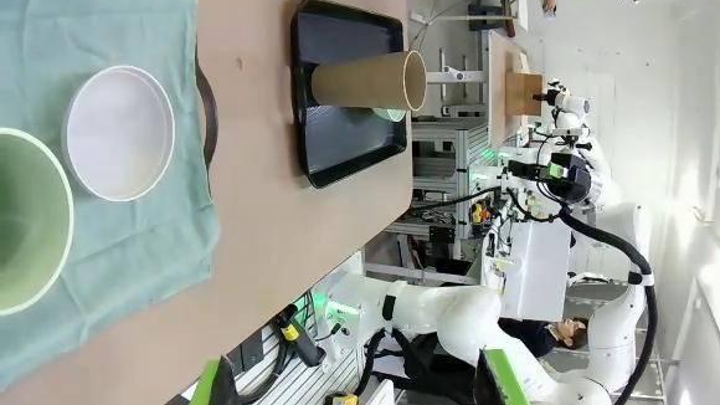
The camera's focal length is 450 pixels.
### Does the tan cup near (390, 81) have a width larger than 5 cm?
Yep.

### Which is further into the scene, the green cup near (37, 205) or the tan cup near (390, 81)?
tan cup

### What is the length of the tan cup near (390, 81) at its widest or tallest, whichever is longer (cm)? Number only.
17.1

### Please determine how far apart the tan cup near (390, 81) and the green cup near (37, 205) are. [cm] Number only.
47.4

